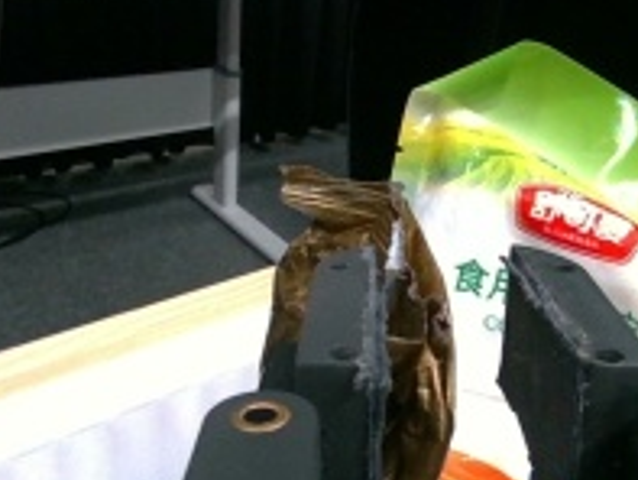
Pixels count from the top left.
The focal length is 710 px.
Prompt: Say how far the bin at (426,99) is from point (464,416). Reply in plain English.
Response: I'd need a view that shows the bin, and this one doesn't.

Prompt: Give the pixel coordinates of a brown crinkled foil pouch.
Response: (422,374)

